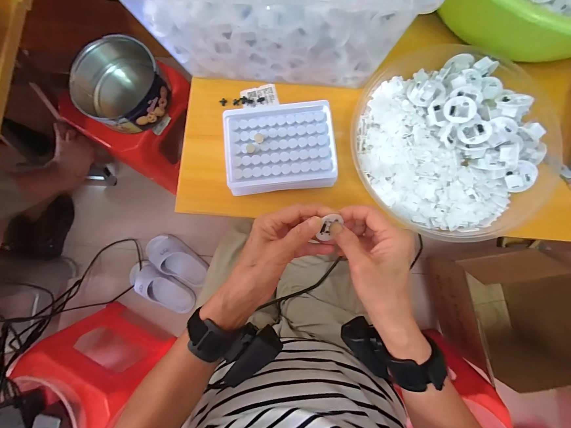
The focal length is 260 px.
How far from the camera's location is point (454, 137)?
31.3 cm

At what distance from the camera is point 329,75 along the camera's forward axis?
0.326 meters

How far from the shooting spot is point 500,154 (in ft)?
0.981

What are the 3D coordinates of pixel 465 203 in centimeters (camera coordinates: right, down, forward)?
(21.4, -1.2, 30.6)

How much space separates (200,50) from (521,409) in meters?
1.288

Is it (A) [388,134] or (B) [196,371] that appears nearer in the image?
(B) [196,371]

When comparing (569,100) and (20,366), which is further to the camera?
(20,366)

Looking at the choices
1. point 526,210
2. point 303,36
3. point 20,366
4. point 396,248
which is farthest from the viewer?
point 20,366

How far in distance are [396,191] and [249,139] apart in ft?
0.623

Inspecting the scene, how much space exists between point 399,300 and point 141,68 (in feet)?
2.462

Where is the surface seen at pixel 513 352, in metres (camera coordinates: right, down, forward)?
(0.640, 0.390, 0.721)

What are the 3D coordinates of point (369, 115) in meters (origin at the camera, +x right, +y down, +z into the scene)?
(0.104, -0.121, 0.317)

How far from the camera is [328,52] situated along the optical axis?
28.4cm

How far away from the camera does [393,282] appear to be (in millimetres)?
232

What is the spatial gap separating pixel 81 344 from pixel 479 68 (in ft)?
3.792

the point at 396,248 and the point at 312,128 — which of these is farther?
the point at 312,128

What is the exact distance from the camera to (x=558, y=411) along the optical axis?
0.735 metres

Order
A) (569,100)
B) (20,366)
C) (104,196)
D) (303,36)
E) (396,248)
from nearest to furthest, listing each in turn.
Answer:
1. (396,248)
2. (303,36)
3. (569,100)
4. (20,366)
5. (104,196)

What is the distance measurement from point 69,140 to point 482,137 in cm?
93.0

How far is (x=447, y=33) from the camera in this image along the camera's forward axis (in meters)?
0.356

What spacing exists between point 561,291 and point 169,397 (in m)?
0.834

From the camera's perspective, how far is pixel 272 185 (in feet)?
1.020

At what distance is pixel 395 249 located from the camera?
0.776ft
